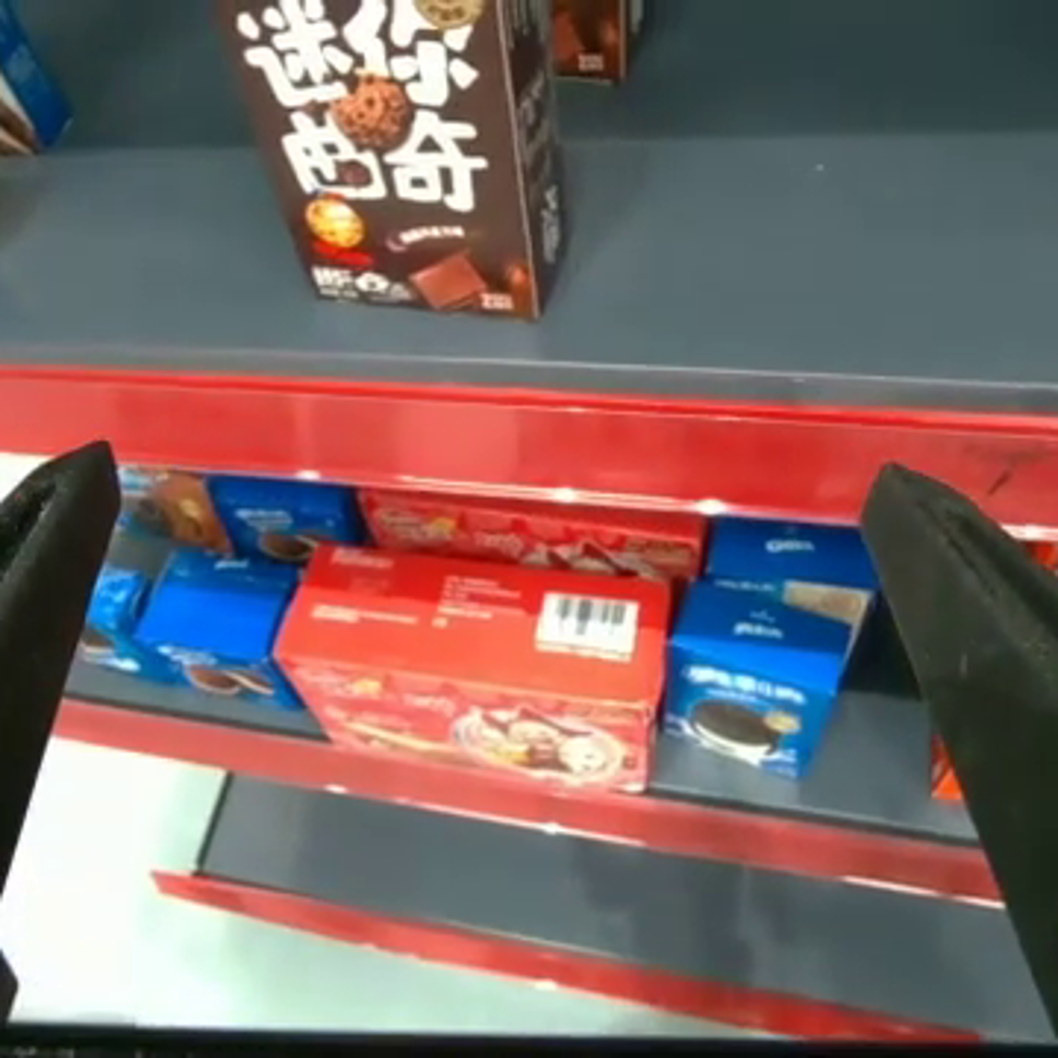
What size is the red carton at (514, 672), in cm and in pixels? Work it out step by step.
True span ≈ 23.9 cm
Edges: (277, 646), (660, 689)
Span in pixels = √((660 − 277)² + (689 − 646)²) = 385 px
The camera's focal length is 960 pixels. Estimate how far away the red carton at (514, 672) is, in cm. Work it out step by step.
Distance from the camera = focal length × true span / span in pixels = 960 × 23.9 / 385 = 59.6 cm
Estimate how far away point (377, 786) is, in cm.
74.0
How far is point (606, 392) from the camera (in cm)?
32.5
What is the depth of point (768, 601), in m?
0.594
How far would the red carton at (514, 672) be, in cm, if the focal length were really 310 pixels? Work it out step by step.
Distance from the camera = focal length × true span / span in pixels = 310 × 23.9 / 385 = 19.2 cm
